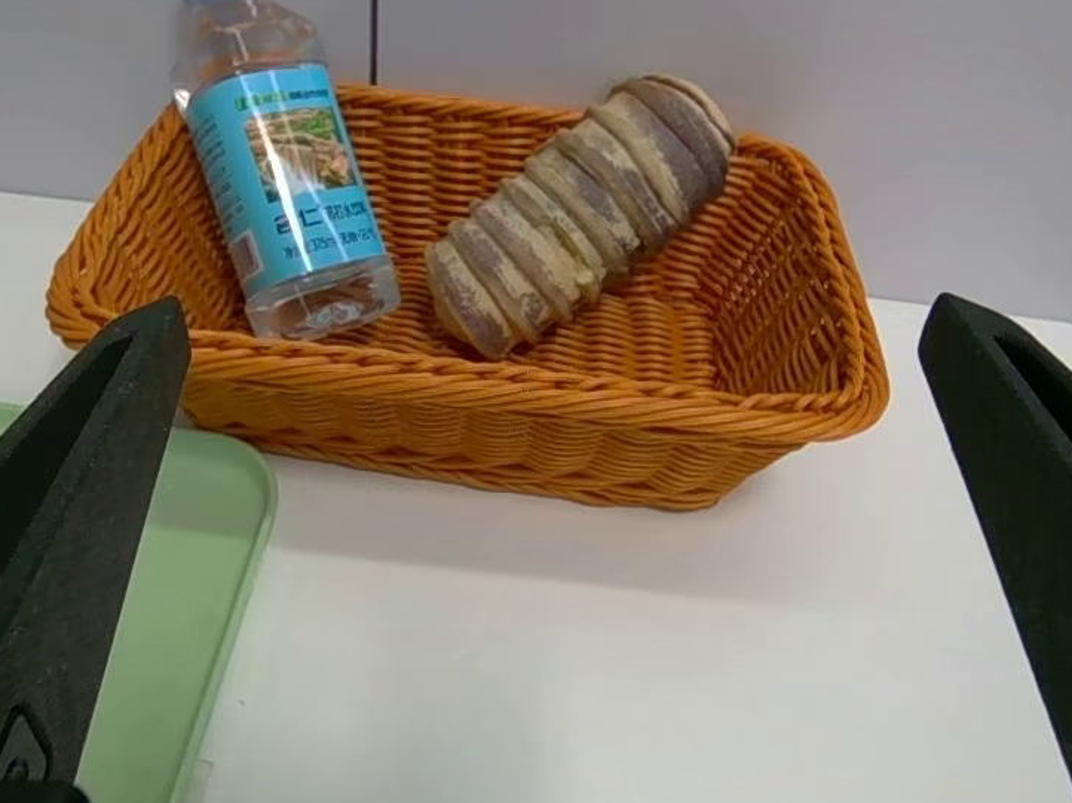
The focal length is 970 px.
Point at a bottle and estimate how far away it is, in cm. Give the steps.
Location: (259, 104)
Edges: (200, 156), (339, 110)
Apparent size = sqrt((339 - 200)^2 + (156 - 110)^2) = 146 px
Real size ≈ 6.0 cm
Depth = focal length * real size / apparent size = 970 * 6.0 / 146 = 39.9 cm
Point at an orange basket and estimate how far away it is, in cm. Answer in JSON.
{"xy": [707, 423], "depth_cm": 30.9}
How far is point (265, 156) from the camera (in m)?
0.380
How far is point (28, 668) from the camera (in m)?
0.084
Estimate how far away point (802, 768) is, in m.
0.320
